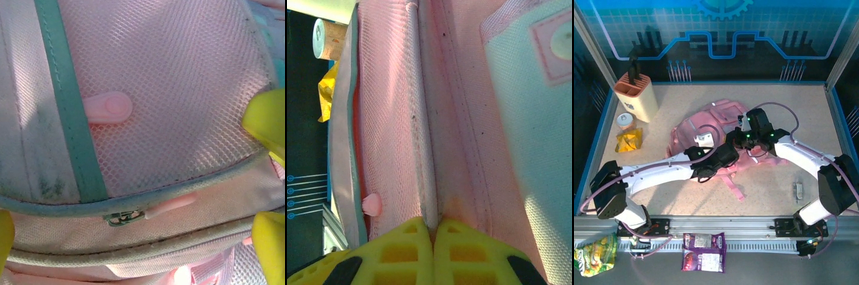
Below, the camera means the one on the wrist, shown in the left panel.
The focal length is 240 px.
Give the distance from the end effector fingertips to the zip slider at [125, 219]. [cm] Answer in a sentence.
The distance separating the zip slider at [125, 219] from the fingertips is 0.6 cm.

